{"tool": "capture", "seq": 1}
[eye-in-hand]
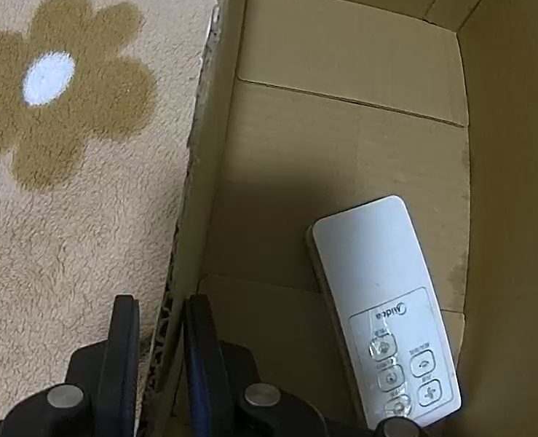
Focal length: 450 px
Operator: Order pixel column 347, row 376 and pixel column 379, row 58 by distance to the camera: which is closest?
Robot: pixel column 347, row 376
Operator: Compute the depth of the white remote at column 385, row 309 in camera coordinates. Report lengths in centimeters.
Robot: 17.2 cm
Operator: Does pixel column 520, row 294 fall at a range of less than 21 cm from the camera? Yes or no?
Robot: yes
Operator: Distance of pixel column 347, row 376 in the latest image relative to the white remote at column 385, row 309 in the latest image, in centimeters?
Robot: 3.7 cm
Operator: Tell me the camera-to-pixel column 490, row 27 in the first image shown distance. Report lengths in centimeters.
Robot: 20.8 cm
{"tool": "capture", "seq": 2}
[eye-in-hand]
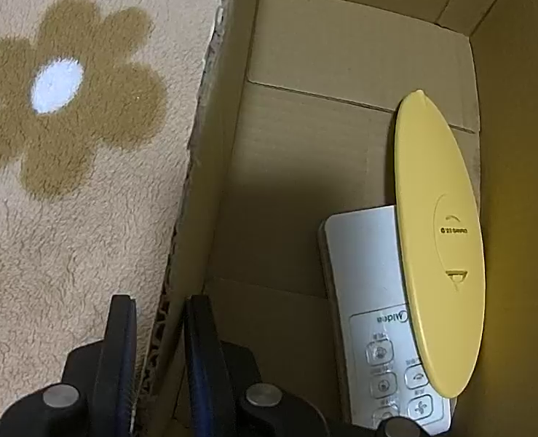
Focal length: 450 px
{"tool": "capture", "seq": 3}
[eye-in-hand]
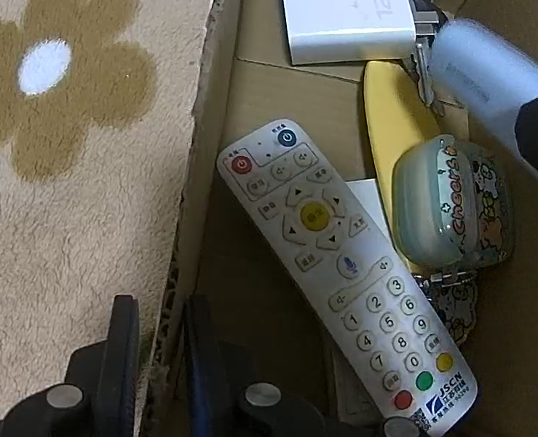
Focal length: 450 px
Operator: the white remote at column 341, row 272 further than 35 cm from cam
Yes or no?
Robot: no
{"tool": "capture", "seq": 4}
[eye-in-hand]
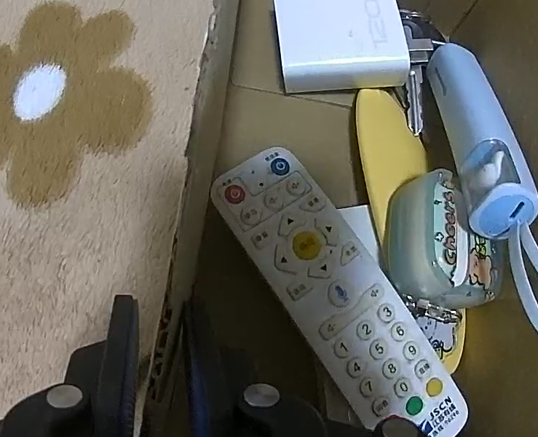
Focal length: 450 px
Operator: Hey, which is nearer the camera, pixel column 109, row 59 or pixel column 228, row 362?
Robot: pixel column 228, row 362
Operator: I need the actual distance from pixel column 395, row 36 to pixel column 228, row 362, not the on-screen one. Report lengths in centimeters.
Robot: 16.6 cm
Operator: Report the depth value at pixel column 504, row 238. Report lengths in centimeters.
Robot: 16.4 cm
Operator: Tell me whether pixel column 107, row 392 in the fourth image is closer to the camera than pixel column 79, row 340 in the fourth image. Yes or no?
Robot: yes
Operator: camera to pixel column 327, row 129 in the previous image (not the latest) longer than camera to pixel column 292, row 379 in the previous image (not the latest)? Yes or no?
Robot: yes
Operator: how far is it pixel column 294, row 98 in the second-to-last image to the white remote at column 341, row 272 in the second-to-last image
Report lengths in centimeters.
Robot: 9.0 cm
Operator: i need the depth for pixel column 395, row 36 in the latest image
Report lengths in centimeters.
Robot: 19.2 cm
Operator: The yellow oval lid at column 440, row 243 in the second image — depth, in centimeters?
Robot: 19.0 cm
